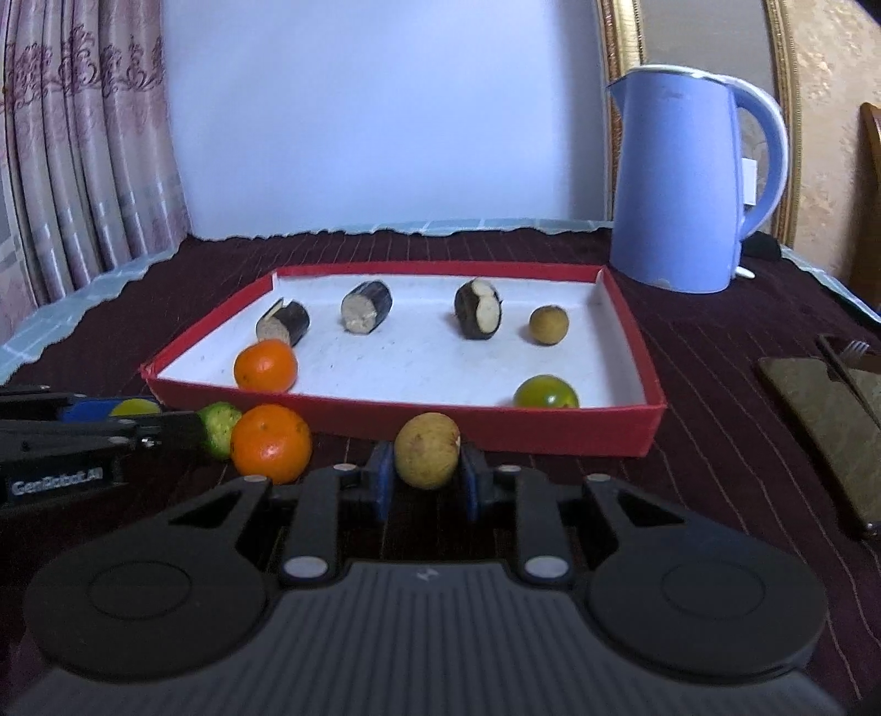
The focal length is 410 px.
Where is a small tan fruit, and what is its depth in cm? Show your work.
Location: (427, 451)
Opposite edges: (394, 451), (460, 451)
Apparent size = 460 - 394 = 66 px
Real size ≈ 2.1 cm
Depth = focal length · real size / apparent size = 410 · 2.1 / 66 = 13.0 cm
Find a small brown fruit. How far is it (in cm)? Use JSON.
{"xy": [548, 325], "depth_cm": 27.0}
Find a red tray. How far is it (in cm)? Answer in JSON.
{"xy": [495, 429], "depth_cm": 18.5}
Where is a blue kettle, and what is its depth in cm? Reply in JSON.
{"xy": [680, 182], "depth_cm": 31.7}
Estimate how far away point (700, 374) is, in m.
0.23
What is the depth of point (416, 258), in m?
0.48
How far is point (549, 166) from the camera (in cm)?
76.8
